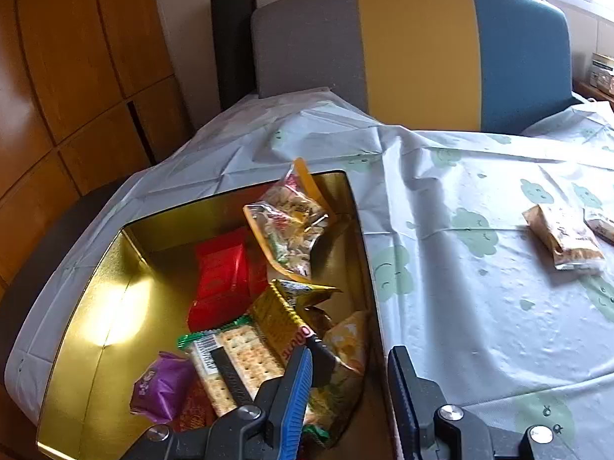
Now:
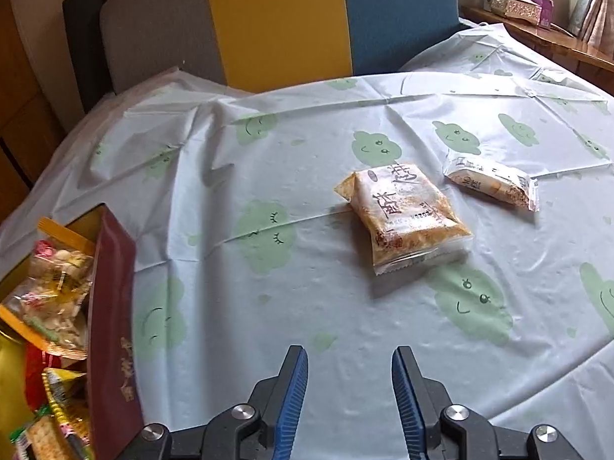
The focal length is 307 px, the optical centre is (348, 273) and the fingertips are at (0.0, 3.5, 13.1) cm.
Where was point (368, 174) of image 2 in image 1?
[546, 207]
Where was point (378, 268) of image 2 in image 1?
[558, 265]
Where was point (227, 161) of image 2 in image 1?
[429, 175]
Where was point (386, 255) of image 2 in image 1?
[562, 259]
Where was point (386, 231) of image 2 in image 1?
[562, 244]
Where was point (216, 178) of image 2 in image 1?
[420, 186]
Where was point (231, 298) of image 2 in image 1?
[458, 267]
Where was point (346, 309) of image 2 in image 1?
[537, 288]
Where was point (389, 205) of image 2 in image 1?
[561, 229]
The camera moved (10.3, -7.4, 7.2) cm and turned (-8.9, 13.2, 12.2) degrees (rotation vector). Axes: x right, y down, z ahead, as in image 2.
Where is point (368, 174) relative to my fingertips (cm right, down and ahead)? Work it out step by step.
Match in image 1: (546, 207)
Lens distortion: too large to triangulate
Estimated depth: about 21.0 cm
Right of the camera: about 1.4 cm
Down from the camera: about -7.0 cm
From the fingertips = (right, down, depth) - fingertips = (1.4, -7.0, 21.0) - (0.0, 3.5, 13.1) = (1.4, -10.5, 7.9) cm
If I closed now, would that point be between the fingertips? no
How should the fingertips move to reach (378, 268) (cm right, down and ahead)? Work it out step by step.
Match in image 1: (558, 265)
Lens distortion: too large to triangulate
Estimated depth: about 18.5 cm
Right of the camera = (x - centre x) * depth / focal length = (378 - 348) * 18.5 / 307 = 1.8 cm
Down from the camera = (y - centre y) * depth / focal length = (268 - 273) * 18.5 / 307 = -0.3 cm
From the fingertips = (right, down, depth) - fingertips = (1.8, -0.3, 18.5) - (0.0, 3.5, 13.1) = (1.8, -3.8, 5.4) cm
If I closed now, would that point be between the fingertips? no
